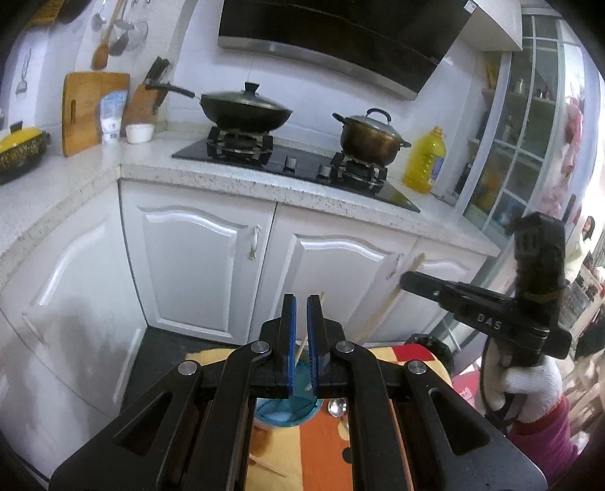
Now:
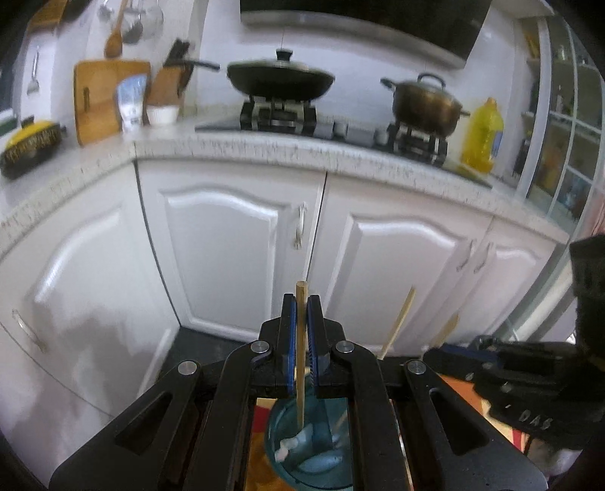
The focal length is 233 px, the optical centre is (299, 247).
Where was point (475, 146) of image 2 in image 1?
[416, 169]
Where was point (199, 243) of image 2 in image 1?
[170, 253]
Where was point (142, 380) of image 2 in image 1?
[119, 375]
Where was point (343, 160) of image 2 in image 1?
[289, 194]
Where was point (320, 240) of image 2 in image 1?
[270, 254]
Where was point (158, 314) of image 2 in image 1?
[131, 315]
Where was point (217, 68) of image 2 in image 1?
[192, 96]
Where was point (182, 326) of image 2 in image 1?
[149, 325]
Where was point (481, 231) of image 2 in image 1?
[407, 247]
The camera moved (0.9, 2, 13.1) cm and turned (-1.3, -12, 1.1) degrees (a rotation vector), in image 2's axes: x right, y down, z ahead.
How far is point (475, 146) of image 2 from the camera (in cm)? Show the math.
In image 1: (416, 169)
Lens distortion: too large to triangulate
Depth by eye ≈ 72.0 cm
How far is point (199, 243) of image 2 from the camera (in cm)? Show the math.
In image 1: (170, 253)
Lens distortion: too large to triangulate
Depth by eye ≈ 56.0 cm
